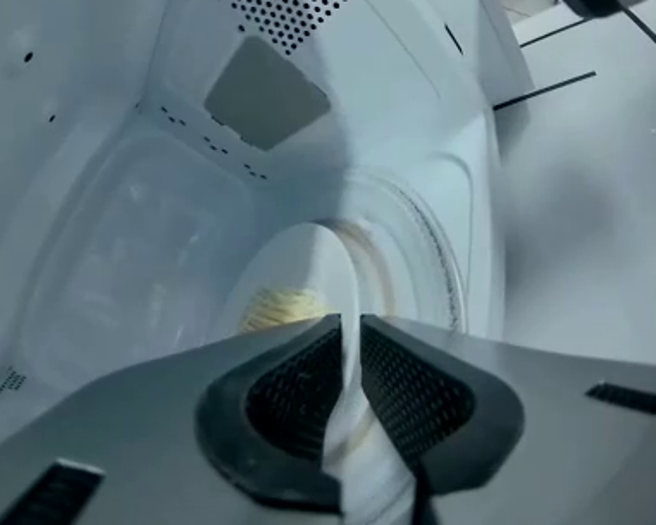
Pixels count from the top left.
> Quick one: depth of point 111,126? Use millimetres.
Roughly 174 mm.
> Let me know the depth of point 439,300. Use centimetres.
About 11.2 cm.
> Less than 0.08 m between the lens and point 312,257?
No
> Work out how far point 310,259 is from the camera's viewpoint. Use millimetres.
Close to 164 mm.
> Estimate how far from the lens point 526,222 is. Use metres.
Roughly 0.129 m from the viewpoint.
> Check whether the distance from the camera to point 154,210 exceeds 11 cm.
Yes
